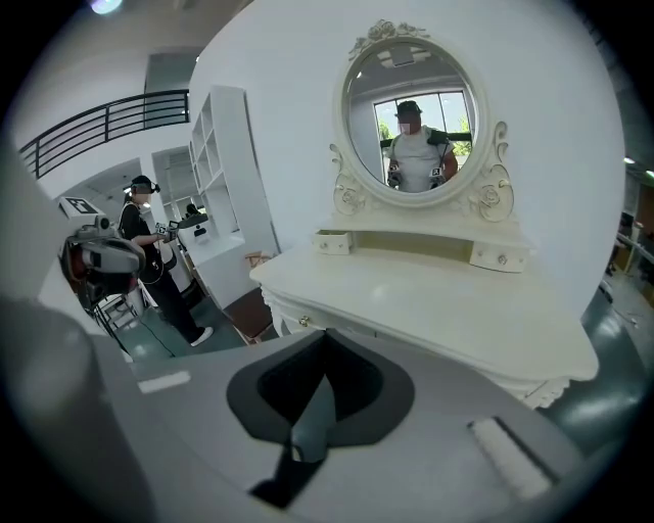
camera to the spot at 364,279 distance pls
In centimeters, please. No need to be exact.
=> Somewhere near 41 centimeters.
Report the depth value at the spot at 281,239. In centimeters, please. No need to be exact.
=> I'd estimate 121 centimeters.
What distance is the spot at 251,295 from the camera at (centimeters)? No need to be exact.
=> Looks like 105 centimeters.
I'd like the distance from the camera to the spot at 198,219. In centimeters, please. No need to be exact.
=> Roughly 167 centimeters.
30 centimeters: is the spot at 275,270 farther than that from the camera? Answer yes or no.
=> Yes
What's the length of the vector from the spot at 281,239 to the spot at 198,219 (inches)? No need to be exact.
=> About 58 inches.
